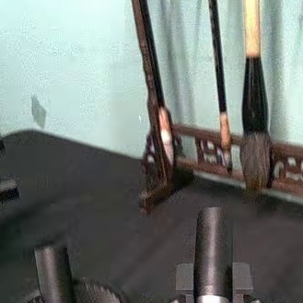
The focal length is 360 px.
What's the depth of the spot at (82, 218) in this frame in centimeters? 49.3 cm
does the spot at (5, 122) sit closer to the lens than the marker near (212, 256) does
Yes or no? no
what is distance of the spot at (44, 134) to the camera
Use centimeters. 81.8 cm
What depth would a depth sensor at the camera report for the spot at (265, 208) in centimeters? 42.9 cm
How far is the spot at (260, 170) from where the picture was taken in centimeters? 34.6 cm
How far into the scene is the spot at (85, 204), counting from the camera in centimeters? 52.6 cm
